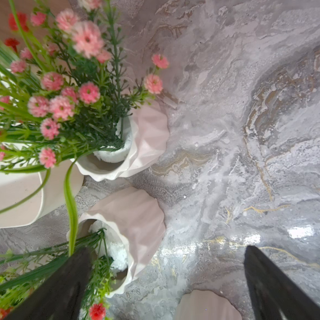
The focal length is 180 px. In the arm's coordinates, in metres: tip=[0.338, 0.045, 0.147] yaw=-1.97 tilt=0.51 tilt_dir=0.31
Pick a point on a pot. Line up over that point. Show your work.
Pot: pixel (128, 227)
Spot straight below the gripper: (205, 188)
Error right in the picture ≈ -0.064 m
Error up in the picture ≈ -0.028 m
Picture right, in the arm's axes = (cos(yaw), sin(yaw)) = (cos(-1.97), sin(-1.97)) = (-0.389, -0.921)
Picture up, in the arm's axes = (-sin(yaw), cos(yaw)) = (0.921, -0.389)
Move = error right × picture right + error up × picture up = -0.064 × (-0.389, -0.921) + (-0.028) × (0.921, -0.389) = (-0.001, 0.070) m
New position = tip + move = (0.338, 0.045) + (-0.001, 0.070) = (0.337, 0.115) m
Length of the move = √((-0.001)² + 0.070²) = 0.070 m
Already lined up (within 0.02 m)? 0.070 ≥ 0.02, so no
